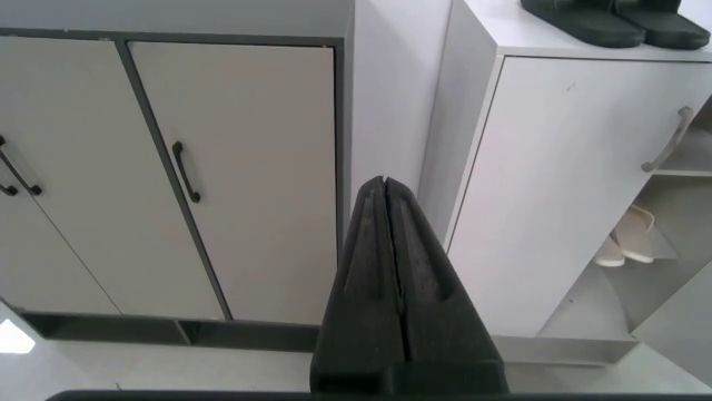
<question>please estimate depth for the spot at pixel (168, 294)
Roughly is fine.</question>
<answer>Along the camera's viewing axis, the spot at pixel (168, 294) is 67 centimetres out.</answer>
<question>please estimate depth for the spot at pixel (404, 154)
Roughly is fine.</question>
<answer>Along the camera's viewing axis, the spot at pixel (404, 154) is 74 centimetres out.</answer>
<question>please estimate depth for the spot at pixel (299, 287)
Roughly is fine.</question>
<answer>Along the camera's viewing axis, the spot at pixel (299, 287) is 65 centimetres out.</answer>
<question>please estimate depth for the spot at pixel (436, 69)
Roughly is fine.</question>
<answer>Along the camera's viewing axis, the spot at pixel (436, 69) is 62 centimetres out.</answer>
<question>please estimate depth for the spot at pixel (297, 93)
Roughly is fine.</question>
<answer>Along the camera's viewing axis, the spot at pixel (297, 93) is 40 centimetres out.</answer>
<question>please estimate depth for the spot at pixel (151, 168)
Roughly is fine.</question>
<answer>Along the camera's viewing axis, the spot at pixel (151, 168) is 48 centimetres out.</answer>
